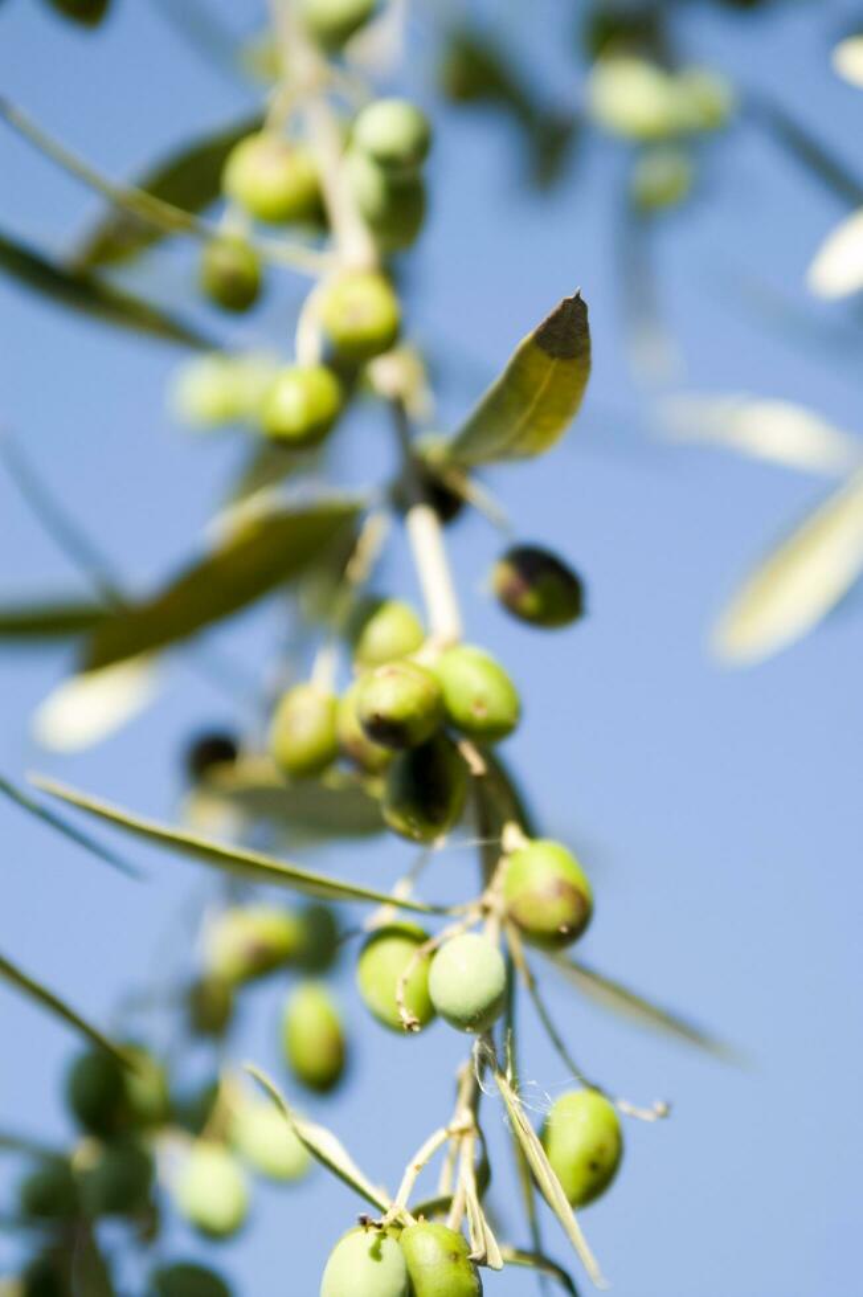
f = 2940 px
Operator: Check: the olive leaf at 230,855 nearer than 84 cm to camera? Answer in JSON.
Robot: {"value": true}
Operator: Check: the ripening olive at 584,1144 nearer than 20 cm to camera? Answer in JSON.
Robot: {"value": false}
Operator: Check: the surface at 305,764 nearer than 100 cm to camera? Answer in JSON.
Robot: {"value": true}
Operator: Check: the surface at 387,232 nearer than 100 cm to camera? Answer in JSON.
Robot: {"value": true}
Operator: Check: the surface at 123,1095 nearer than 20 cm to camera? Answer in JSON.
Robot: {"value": false}
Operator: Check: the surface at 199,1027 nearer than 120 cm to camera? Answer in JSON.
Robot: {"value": true}
